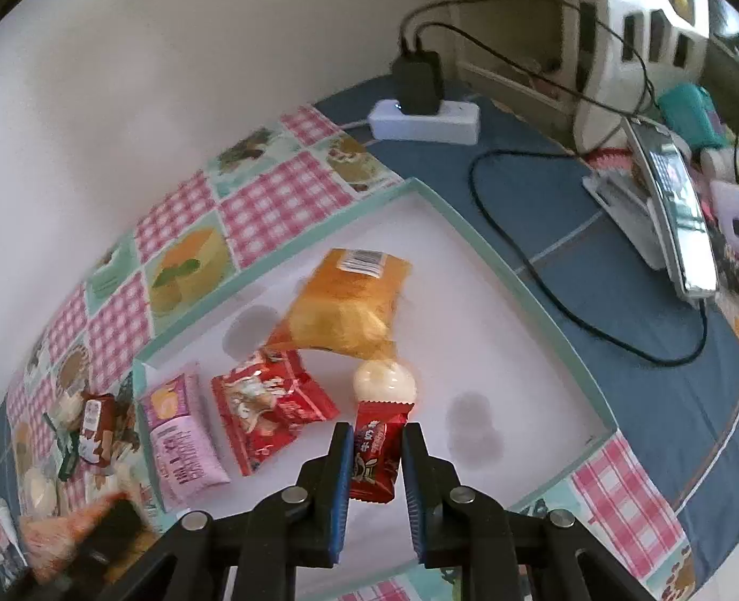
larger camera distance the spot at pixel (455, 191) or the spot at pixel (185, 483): The spot at pixel (455, 191)
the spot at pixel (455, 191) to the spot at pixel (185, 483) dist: 32 cm
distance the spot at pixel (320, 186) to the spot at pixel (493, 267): 20 cm
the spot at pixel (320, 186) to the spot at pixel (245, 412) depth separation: 14 cm
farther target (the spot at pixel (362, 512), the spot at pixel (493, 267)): The spot at pixel (493, 267)
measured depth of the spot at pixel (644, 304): 19 cm
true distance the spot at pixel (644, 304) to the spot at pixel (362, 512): 25 cm
